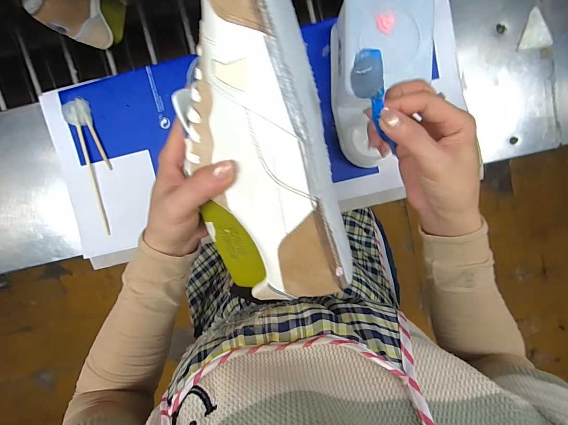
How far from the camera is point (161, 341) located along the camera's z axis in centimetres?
32.8

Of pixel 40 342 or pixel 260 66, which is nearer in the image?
pixel 260 66

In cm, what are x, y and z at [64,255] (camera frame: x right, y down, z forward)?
(-35.0, 6.8, 50.0)

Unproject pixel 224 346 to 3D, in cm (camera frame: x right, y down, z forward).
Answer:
(-4.5, 10.3, 23.9)

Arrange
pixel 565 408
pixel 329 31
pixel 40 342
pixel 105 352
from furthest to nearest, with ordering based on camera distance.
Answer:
pixel 40 342 → pixel 329 31 → pixel 105 352 → pixel 565 408

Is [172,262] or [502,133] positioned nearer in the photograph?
[172,262]

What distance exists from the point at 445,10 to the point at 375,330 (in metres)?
0.436

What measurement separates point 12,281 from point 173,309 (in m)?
1.502

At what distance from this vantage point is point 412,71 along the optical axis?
1.130 feet

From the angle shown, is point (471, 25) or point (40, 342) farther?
point (40, 342)

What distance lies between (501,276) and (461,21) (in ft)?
3.944

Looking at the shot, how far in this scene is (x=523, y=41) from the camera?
0.433 m

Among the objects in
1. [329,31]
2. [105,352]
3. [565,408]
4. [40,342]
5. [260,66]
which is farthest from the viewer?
[40,342]

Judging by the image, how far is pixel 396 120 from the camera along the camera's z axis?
0.766 ft

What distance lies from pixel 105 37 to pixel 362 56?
1.363ft

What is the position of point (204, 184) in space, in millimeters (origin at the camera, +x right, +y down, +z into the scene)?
(-56, -19, 220)

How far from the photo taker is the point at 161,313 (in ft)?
1.023

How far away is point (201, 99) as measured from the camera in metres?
0.211

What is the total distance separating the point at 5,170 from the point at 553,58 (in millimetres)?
816

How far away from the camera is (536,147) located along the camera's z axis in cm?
45.4

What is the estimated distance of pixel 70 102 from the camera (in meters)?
0.452

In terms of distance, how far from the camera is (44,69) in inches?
29.06

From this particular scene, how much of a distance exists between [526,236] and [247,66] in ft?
4.814
